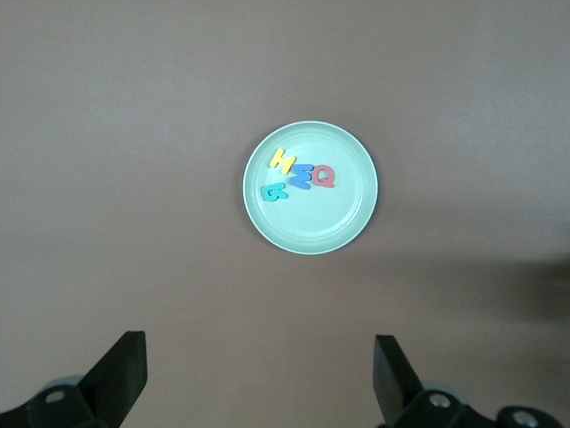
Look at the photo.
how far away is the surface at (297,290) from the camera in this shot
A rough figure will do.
0.63 m
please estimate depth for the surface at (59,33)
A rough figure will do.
0.58 m
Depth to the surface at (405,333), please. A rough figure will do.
0.63 m
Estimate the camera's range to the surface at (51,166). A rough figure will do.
0.61 m
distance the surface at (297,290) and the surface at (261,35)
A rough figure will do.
0.40 m
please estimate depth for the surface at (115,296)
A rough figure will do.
0.64 m
